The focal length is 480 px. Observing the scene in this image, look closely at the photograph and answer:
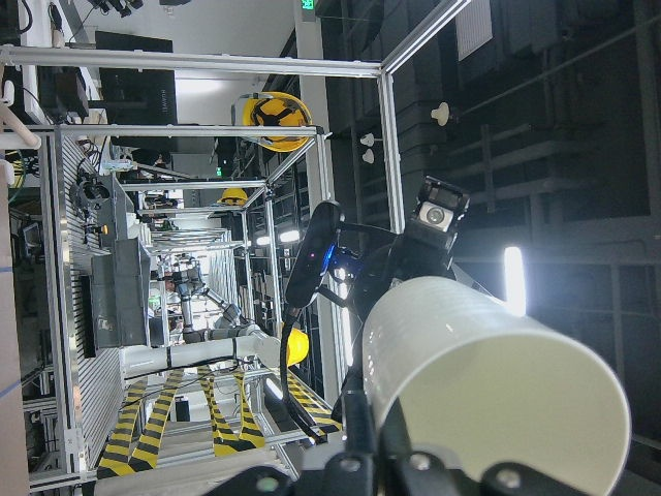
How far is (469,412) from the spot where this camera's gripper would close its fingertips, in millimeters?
58

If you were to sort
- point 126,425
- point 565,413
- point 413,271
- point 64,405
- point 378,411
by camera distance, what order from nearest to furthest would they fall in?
point 378,411 → point 565,413 → point 413,271 → point 64,405 → point 126,425

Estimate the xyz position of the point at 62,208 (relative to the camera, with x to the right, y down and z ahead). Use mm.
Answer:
(-886, -137, 1566)

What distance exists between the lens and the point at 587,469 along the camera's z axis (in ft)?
0.501

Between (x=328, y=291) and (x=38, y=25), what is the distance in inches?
71.15

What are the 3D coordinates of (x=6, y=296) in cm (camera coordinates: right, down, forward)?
(-65.6, 9.3, 95.9)

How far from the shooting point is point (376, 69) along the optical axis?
1.265 metres

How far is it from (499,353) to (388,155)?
1138mm

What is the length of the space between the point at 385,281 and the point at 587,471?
6.64 inches

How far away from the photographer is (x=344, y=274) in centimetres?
36.1

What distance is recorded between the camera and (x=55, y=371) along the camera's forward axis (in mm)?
1513

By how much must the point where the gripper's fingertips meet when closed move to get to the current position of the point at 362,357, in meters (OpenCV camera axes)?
(-0.001, -0.016, 0.025)

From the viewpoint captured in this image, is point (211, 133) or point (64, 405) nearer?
point (64, 405)

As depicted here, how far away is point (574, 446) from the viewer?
6.24 inches

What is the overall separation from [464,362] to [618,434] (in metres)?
0.067

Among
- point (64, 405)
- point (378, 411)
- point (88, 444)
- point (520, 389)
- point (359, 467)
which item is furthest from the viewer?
point (88, 444)

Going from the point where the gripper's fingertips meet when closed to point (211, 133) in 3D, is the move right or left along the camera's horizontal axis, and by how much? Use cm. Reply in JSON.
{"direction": "left", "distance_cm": 44.7}

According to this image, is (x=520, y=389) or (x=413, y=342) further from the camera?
(x=520, y=389)

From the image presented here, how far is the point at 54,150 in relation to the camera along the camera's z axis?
5.090ft

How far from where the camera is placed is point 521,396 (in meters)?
0.182

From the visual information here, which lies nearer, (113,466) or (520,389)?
(520,389)

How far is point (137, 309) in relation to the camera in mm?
1726

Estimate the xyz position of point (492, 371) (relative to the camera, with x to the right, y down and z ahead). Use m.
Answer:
(0.064, 0.049, 0.194)

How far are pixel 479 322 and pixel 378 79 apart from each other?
1251 mm

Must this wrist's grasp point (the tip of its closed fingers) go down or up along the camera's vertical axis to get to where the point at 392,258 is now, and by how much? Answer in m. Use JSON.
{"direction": "up", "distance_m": 0.052}

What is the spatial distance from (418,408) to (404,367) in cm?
7.6

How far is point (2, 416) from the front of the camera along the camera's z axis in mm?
890
